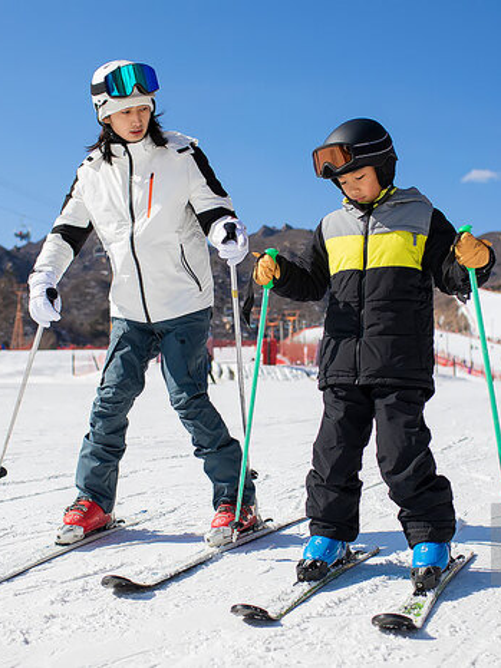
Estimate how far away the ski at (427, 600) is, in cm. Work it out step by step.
Endpoints: (376, 627), (475, 554)
Actual size ~ 32.4 cm
Apparent size = sqrt((475 - 376)**2 + (627 - 554)**2) = 123 px
Focal length ~ 670 px
Depth = focal length * actual size / apparent size = 670 * 32.4 / 123 = 176.5 cm
